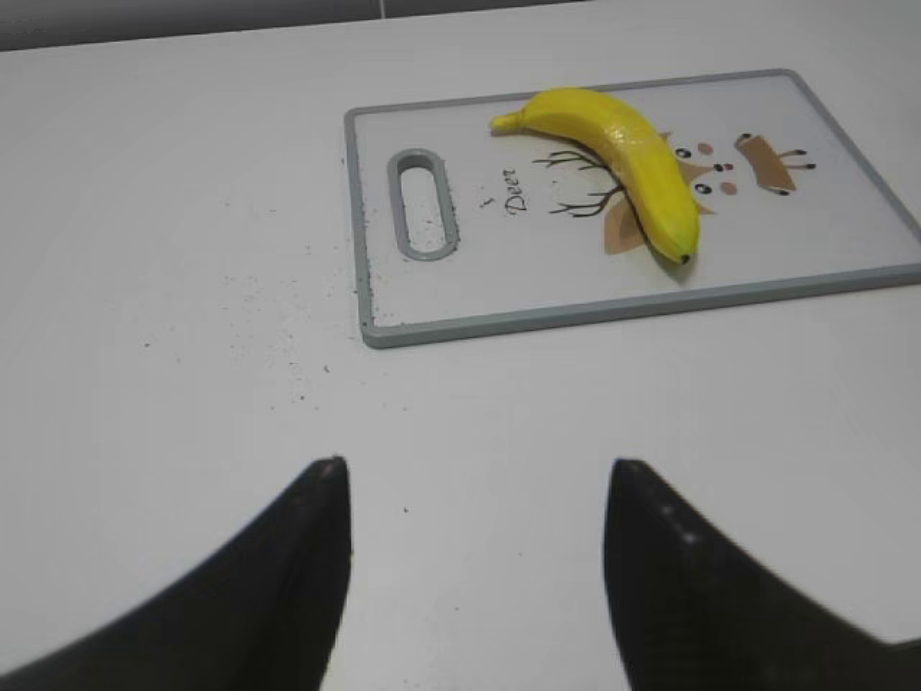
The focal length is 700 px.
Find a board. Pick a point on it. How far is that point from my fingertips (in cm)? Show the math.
Where the fingertips would meet: at (476, 516), depth: about 12.0 cm
Board: at (806, 245), depth: about 44.2 cm
Ahead = object depth - fingertip depth = 44.2 - 12.0 = 32.2 cm
Right of the fingertips: about 21.1 cm
Down from the fingertips: about -8.2 cm
Total distance = sqrt(ahead^2 + right^2 + down^2) = sqrt(32.2^2 + 21.1^2 + (-8.2)^2) = 39.4 cm
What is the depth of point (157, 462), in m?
0.37
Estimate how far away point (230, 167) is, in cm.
51.2
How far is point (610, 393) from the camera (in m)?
0.38
